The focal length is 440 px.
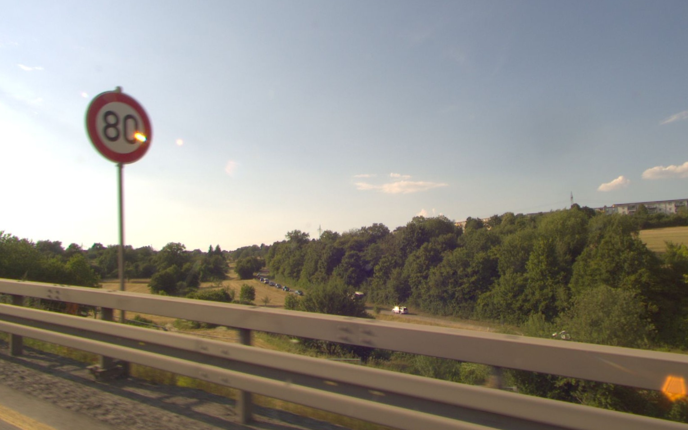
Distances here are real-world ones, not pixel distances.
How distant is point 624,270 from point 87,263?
283ft

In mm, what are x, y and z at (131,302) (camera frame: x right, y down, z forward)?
(-2058, 815, 4303)

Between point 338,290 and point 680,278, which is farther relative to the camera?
point 680,278

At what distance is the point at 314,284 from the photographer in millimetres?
55854

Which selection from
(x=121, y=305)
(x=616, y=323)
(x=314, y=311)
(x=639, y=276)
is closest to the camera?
(x=121, y=305)

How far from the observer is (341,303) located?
5200cm

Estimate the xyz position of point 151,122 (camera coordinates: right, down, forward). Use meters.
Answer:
(-2.19, -1.01, 5.13)

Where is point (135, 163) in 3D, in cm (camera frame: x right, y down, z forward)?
(-239, -56, 514)

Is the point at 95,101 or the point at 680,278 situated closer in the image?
the point at 95,101

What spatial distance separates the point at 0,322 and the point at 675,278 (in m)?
90.2

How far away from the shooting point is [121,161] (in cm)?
481

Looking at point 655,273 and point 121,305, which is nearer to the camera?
point 121,305

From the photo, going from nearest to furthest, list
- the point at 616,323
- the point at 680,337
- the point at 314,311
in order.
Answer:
the point at 616,323 → the point at 314,311 → the point at 680,337

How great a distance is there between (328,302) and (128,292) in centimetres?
4830

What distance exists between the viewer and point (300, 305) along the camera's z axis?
62.4 m

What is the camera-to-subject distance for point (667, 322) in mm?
66319

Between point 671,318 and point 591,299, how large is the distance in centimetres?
4700

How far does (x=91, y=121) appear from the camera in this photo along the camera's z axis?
14.9 ft

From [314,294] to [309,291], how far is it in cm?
209

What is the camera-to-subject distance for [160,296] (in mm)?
4253

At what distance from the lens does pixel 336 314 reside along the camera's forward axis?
52.0 m

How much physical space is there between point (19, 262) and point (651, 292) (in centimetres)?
9683

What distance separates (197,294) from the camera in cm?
7899
